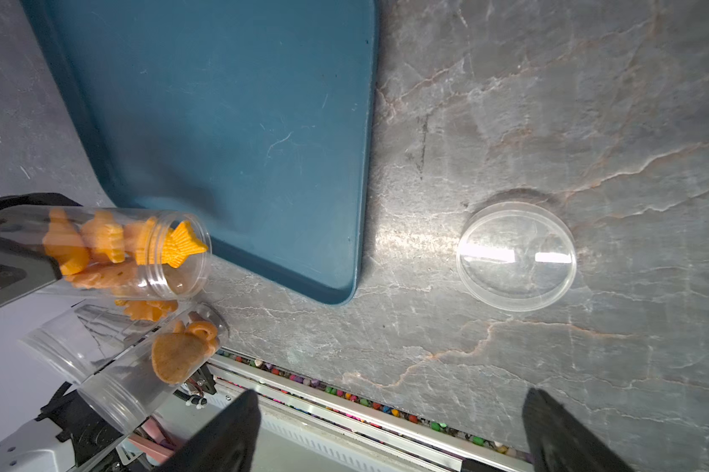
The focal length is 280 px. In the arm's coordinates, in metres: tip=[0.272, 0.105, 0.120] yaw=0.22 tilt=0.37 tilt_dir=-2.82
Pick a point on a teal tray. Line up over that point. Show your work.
Teal tray: at (245, 133)
Where the gripper would land: (454, 250)
Offset right in the picture ~ -0.160 m
Offset up in the picture ~ 0.058 m
Picture right, in the arm's axes = (cos(yaw), sin(yaw)) = (cos(0.22), sin(0.22)) = (0.976, 0.218)
Picture up, in the arm's axes = (-sin(yaw), cos(yaw)) = (-0.218, 0.976)
Move = offset right * picture right + offset up * picture up = -0.160 * (0.976, 0.218) + 0.058 * (-0.218, 0.976) = (-0.169, 0.022) m
New position = tip + move = (0.272, 0.105) + (-0.169, 0.022) = (0.103, 0.127) m
Length of the move = sqrt((-0.169)**2 + 0.022**2) = 0.170 m
Already lined up (within 0.02 m)? 0.170 >= 0.02, so no
